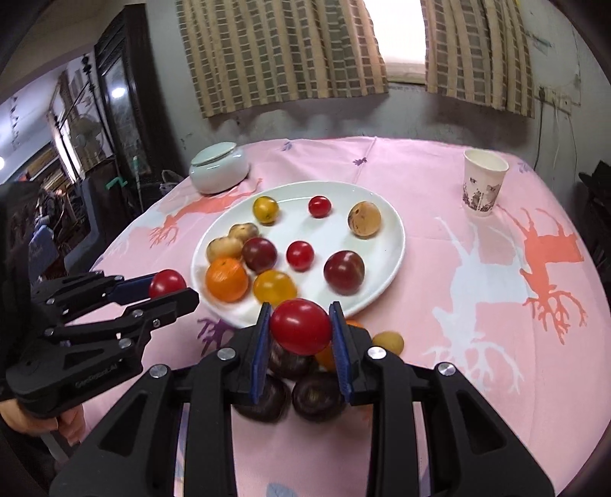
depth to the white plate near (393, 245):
24.3 cm
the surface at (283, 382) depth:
17.1 cm
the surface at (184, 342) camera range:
22.3 cm
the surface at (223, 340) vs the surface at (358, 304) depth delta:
3.4 cm
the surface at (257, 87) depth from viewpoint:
89.9 cm
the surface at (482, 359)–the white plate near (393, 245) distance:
15.3 cm
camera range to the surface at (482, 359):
14.4 cm
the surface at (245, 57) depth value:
79.5 cm
